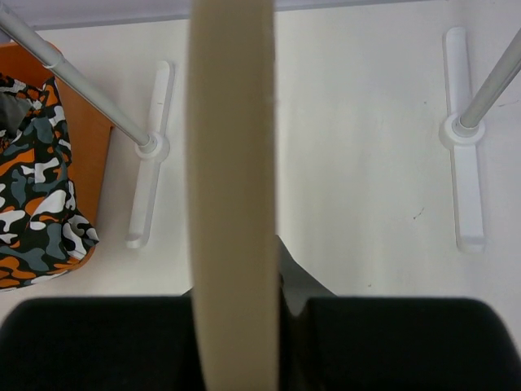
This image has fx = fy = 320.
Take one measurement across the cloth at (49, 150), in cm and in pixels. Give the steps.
Actual size ≈ 28.3 cm
Endpoints: (49, 80), (49, 278)
Apparent size = 278 - 80 = 198 px
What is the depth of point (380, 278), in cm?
46.6
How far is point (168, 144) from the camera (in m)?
0.595
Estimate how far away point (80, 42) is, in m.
0.726
